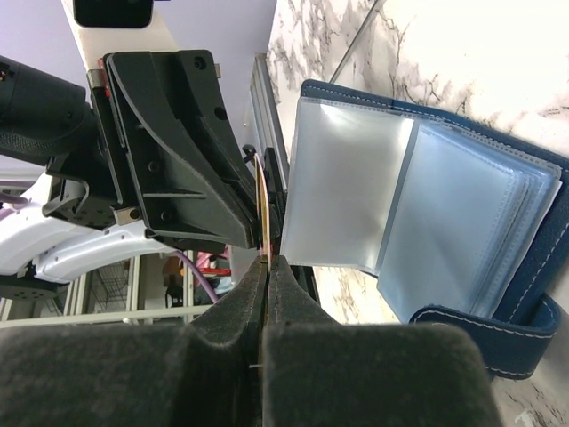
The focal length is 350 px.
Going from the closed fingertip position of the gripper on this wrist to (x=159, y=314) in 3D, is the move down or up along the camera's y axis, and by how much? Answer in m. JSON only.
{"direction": "down", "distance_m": 0.547}

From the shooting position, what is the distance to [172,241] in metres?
0.22

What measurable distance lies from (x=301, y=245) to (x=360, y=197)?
1.67 inches

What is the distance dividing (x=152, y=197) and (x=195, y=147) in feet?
0.13

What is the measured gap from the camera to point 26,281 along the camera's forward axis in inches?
17.28

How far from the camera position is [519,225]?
0.11 meters

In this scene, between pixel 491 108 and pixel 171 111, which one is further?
pixel 171 111

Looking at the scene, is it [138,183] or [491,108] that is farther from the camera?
[138,183]

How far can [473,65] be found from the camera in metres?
0.14

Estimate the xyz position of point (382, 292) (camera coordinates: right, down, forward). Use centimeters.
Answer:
(5.3, 4.2, 19.2)

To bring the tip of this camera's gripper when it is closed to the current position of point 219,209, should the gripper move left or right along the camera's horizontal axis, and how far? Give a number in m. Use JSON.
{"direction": "left", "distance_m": 0.027}

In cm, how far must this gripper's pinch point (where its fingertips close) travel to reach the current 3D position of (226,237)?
3.4

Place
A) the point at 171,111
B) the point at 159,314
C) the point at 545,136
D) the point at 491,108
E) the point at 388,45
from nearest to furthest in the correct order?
1. the point at 545,136
2. the point at 491,108
3. the point at 171,111
4. the point at 388,45
5. the point at 159,314

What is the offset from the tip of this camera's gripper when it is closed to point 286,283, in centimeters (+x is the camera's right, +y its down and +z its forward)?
(0.6, 0.1, -4.1)

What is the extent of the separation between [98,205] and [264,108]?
0.969 ft

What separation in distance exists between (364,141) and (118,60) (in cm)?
13.0

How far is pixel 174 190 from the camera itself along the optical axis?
188 mm

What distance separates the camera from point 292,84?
39.1cm

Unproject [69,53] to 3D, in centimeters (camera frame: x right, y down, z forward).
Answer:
(-32.8, -24.4, 51.8)

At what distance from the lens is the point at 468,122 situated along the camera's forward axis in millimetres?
144

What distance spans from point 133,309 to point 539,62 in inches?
90.64

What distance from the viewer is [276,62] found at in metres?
0.46

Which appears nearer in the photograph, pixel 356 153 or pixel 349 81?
pixel 356 153

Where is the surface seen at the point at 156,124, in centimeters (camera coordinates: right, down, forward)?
(-6.5, -4.5, 17.2)

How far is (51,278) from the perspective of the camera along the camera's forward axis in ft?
1.49

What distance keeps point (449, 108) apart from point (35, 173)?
701mm

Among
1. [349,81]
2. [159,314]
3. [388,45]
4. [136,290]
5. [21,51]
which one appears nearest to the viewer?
[388,45]
